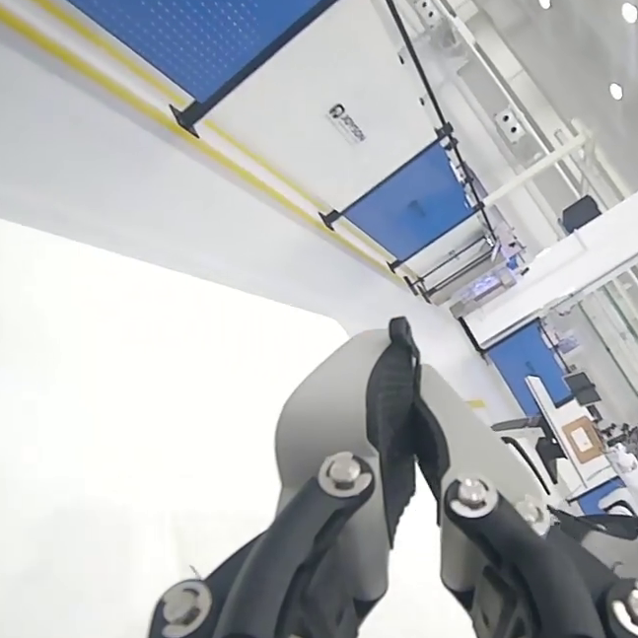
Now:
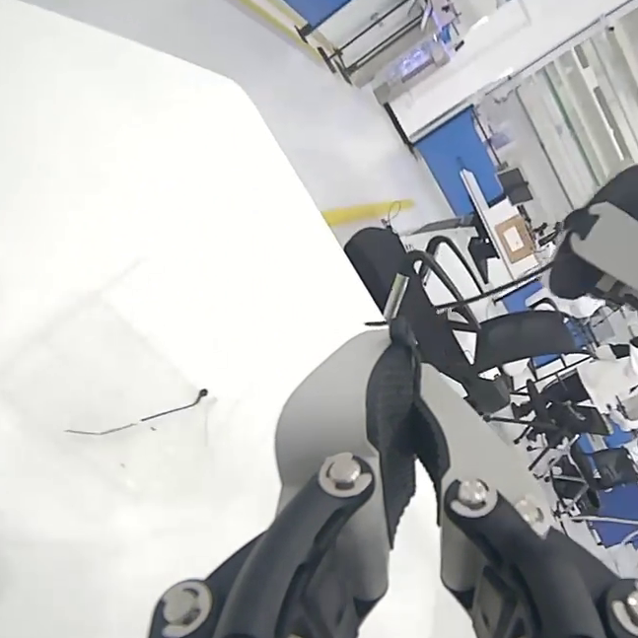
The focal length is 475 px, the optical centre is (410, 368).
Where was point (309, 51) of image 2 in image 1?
[396, 279]
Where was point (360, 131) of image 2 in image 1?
[436, 339]
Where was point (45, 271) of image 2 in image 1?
[185, 468]
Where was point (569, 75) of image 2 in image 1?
[628, 290]
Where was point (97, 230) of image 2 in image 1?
[223, 437]
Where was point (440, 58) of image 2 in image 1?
[508, 281]
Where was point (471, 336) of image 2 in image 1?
hidden
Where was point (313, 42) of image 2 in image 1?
[400, 273]
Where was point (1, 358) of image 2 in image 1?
[145, 533]
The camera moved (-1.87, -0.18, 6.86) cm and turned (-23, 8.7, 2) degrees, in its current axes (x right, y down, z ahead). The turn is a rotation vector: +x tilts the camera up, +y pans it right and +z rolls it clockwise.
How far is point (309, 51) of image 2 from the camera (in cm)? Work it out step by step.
Same point in image 1: (396, 279)
Lens distortion: too large to triangulate
Depth ≈ 386.1 cm
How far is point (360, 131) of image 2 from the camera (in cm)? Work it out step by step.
Same point in image 1: (436, 339)
Lens distortion: small
Corrected for the turn = (436, 339) rotated by (23, -8.7, -2) degrees = (357, 131)
Shift in x = 357 - 360 = -3 px, too small to triangulate
Depth ≈ 418.5 cm
